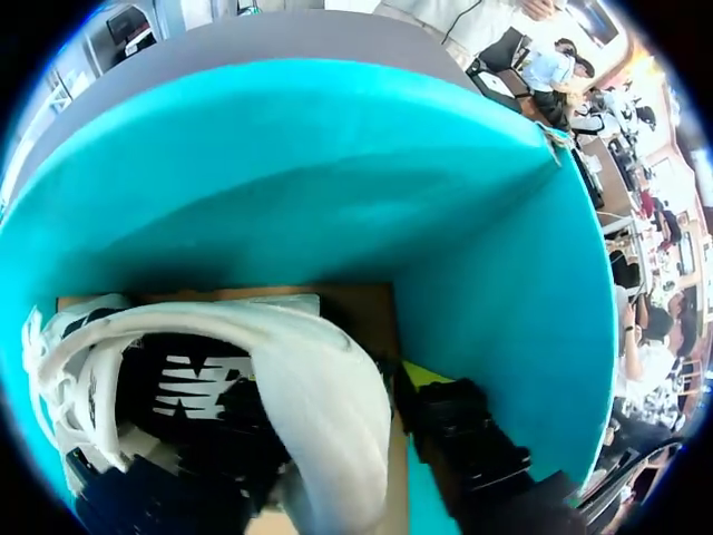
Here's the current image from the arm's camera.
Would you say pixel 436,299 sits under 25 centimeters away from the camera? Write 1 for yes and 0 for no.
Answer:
1
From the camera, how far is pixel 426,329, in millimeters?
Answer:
I'd say 118 millimeters.
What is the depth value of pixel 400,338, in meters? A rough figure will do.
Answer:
0.15 meters or so.
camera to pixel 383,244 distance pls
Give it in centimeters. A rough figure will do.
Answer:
Roughly 9 centimeters from the viewpoint.
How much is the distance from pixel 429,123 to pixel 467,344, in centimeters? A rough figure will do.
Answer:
Roughly 8 centimeters.
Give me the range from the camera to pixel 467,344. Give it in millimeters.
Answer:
That's 85 millimeters.
